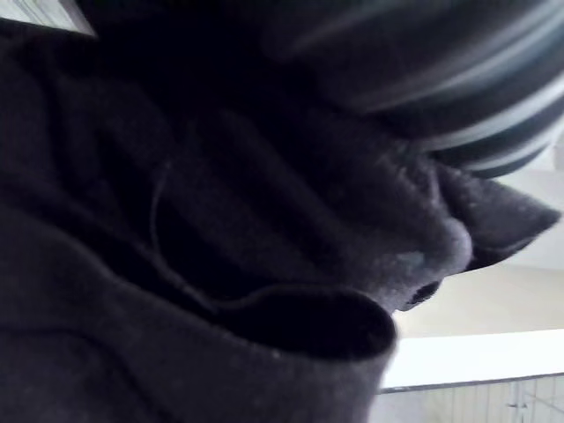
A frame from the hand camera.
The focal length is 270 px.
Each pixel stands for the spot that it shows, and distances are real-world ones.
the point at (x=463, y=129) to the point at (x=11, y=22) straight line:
13 centimetres
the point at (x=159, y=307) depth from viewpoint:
7 centimetres
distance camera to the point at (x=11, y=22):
8 centimetres
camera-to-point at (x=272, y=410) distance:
6 centimetres
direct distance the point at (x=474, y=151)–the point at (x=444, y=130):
1 centimetre
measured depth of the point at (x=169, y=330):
7 centimetres
